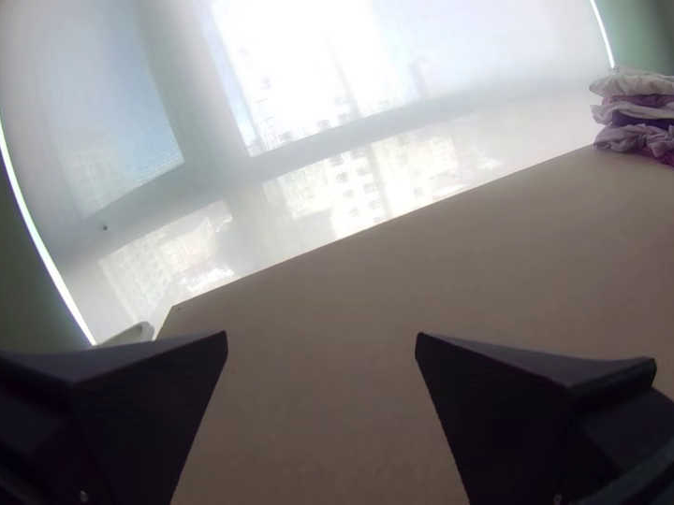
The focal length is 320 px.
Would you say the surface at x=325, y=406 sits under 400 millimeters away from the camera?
yes
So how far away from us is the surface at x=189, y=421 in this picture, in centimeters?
roughly 7.3 centimeters
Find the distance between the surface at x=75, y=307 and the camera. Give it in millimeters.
roughly 631 millimeters
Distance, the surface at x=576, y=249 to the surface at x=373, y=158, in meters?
roughly 0.455 meters
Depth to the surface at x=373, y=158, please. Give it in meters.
roughly 0.657 meters
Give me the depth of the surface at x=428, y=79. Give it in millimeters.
roughly 622 millimeters
